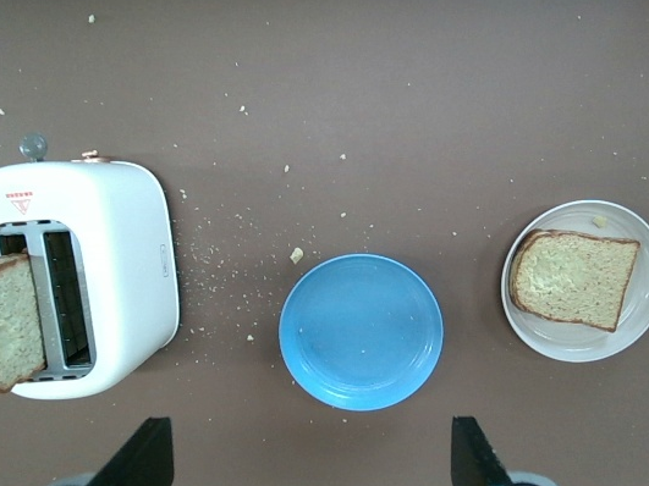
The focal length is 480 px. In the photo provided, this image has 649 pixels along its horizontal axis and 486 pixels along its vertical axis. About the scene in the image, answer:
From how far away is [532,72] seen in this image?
53.8 cm

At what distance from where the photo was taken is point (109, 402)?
0.622 metres

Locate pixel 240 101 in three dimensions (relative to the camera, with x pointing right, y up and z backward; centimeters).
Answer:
(-9.8, 16.5, -56.1)

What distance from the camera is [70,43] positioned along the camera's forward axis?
1.845 ft

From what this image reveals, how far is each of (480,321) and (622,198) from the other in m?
0.225

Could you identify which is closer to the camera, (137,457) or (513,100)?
(137,457)

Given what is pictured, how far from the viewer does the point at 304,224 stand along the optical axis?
57.6 centimetres

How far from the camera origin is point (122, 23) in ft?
1.825

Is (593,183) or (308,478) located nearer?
(593,183)

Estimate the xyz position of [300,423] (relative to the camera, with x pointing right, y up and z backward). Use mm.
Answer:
(-31, -234, -612)

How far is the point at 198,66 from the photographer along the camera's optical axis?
558 millimetres

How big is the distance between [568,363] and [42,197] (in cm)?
61.0

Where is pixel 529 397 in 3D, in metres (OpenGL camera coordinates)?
(0.263, -0.198, -0.591)

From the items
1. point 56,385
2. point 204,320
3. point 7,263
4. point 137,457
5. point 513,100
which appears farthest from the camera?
point 204,320

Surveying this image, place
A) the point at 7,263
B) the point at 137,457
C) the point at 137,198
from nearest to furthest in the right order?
the point at 137,457, the point at 7,263, the point at 137,198

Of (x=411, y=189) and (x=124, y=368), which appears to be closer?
(x=124, y=368)

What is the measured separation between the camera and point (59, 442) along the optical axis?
63.4 cm

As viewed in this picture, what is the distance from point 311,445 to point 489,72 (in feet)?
1.681

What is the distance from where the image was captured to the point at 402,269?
558 mm

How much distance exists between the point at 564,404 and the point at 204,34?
633mm

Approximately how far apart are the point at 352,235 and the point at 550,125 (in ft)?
0.875

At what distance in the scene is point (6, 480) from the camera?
0.645m

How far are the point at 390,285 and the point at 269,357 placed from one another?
17.9 centimetres
